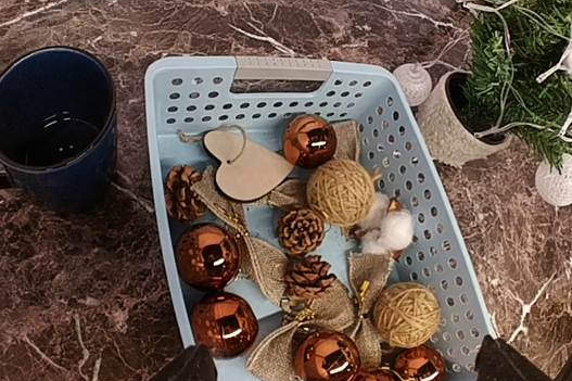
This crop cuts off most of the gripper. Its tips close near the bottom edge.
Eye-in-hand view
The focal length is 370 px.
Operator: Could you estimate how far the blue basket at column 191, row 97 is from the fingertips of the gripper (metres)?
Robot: 0.223 m.
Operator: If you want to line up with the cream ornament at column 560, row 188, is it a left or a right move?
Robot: Right.
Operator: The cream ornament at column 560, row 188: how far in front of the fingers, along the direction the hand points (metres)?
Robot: 0.198 m.
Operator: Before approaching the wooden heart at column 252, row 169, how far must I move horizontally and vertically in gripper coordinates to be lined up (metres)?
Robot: Left 0.072 m, down 0.032 m.
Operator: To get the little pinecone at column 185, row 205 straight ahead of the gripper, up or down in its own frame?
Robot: Down.
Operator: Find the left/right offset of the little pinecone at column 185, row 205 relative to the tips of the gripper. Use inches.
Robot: Left 4.3 in.
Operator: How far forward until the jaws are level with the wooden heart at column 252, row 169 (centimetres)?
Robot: 20.2 cm.
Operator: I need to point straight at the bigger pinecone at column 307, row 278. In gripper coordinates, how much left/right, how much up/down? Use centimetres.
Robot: Left 2.5 cm, down 8.9 cm.
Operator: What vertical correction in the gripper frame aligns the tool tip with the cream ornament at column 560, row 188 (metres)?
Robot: Down 0.048 m.
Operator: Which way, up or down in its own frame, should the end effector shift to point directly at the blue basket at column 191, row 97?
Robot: Up.
